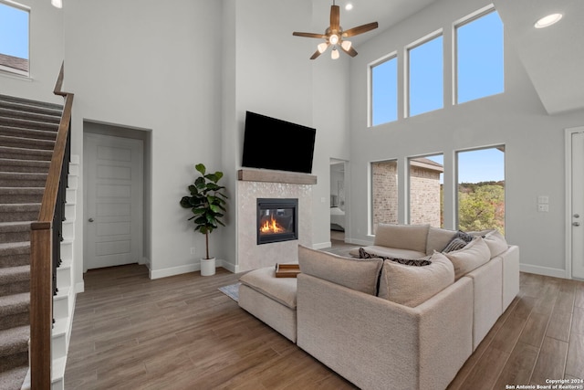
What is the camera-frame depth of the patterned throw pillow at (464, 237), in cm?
333.0
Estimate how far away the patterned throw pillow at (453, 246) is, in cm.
297.8
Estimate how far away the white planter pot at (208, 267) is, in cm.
425.8
